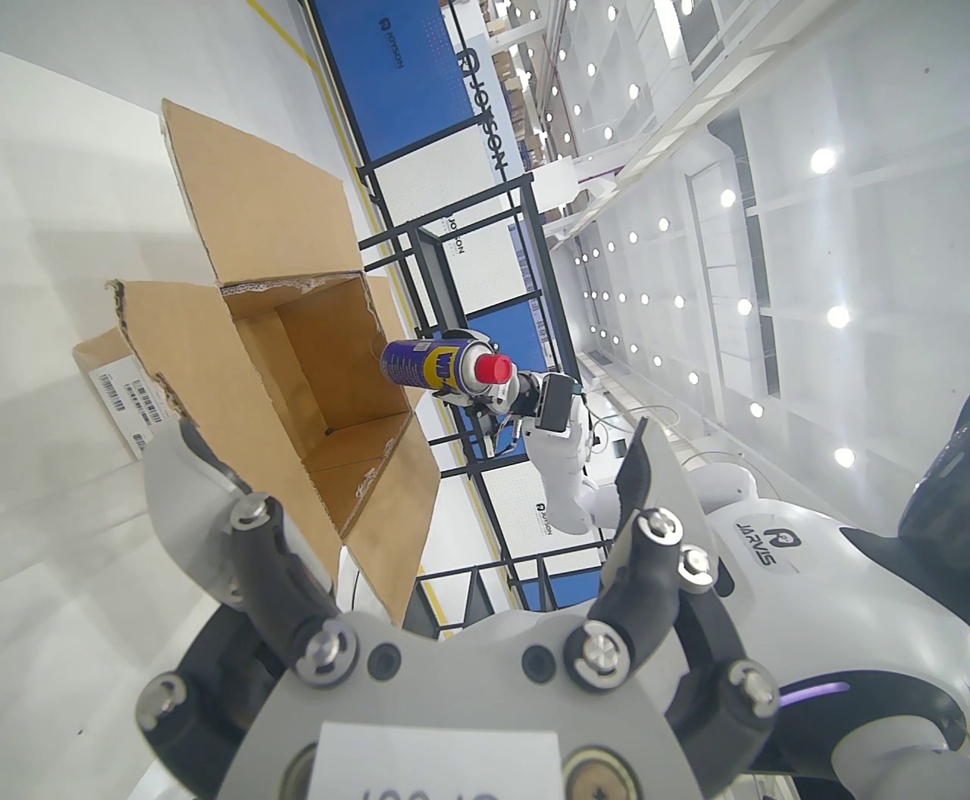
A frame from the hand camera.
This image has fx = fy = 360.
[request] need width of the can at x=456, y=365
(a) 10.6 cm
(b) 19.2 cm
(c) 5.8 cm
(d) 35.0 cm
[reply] (c) 5.8 cm
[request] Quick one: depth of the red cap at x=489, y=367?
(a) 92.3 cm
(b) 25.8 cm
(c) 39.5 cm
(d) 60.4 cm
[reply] (c) 39.5 cm
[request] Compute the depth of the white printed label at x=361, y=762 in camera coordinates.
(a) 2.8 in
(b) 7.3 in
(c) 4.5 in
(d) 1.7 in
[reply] (d) 1.7 in
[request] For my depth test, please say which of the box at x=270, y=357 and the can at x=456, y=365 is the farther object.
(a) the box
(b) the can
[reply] (a) the box
